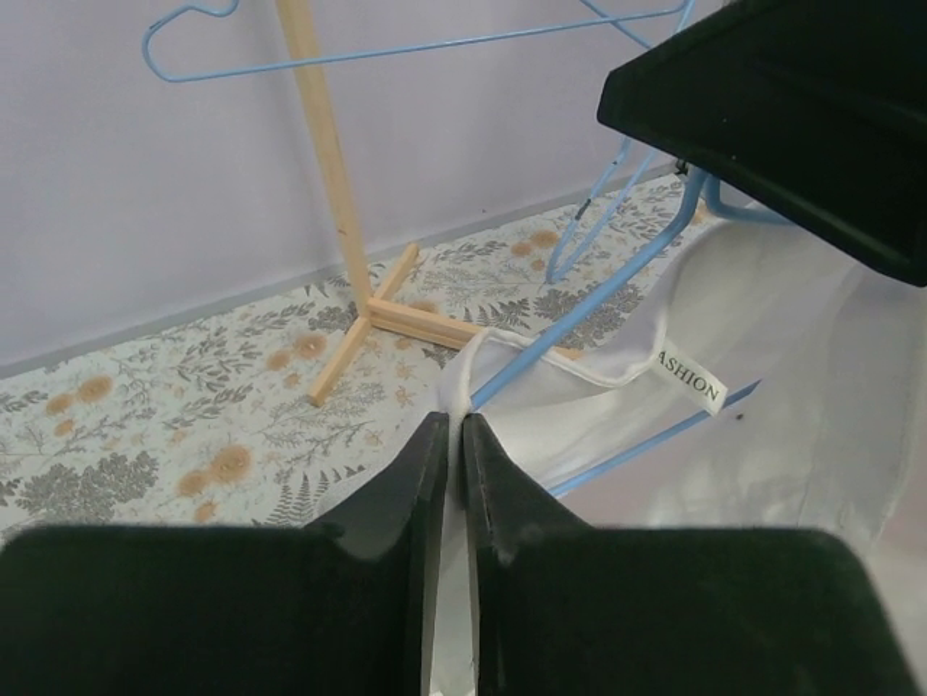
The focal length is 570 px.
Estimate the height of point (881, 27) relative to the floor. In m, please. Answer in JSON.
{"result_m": 0.49}
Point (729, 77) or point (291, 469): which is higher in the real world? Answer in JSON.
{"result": "point (729, 77)"}
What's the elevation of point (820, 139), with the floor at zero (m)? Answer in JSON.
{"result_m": 0.47}
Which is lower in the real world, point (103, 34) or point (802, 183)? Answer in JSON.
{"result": "point (103, 34)"}
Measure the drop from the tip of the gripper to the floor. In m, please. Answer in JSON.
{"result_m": 0.41}
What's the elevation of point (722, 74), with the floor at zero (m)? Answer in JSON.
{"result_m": 0.48}
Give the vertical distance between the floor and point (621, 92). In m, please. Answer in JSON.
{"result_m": 0.47}
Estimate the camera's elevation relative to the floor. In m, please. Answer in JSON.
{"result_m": 0.53}
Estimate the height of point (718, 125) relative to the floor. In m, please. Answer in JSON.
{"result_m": 0.47}
